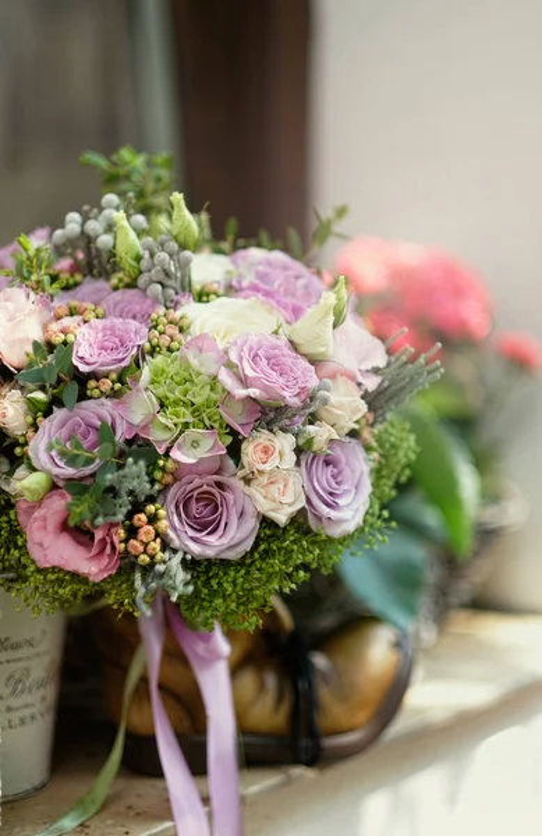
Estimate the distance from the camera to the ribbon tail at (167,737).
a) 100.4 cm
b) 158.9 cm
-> a
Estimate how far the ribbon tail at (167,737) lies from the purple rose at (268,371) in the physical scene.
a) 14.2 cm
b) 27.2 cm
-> b
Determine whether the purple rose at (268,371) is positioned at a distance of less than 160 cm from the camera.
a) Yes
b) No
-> a
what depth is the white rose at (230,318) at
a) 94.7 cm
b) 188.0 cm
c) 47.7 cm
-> a
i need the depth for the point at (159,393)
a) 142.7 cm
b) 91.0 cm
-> b
